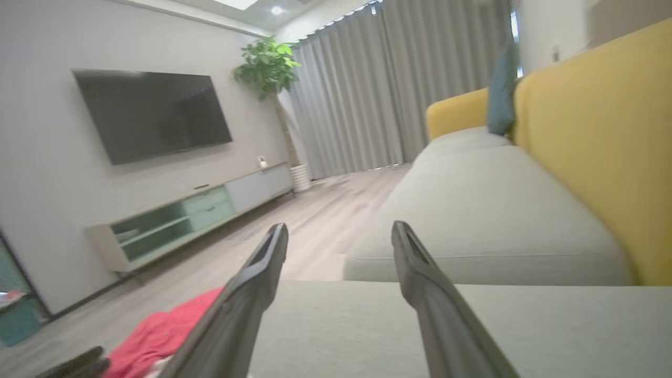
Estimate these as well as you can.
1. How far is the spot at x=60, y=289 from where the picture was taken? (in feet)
5.5 ft
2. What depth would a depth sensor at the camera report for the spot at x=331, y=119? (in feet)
13.2 ft
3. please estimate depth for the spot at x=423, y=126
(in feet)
11.4 ft
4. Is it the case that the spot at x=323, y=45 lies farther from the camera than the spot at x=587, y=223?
Yes
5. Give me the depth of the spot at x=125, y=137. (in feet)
6.7 ft
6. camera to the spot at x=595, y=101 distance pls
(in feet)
1.7 ft
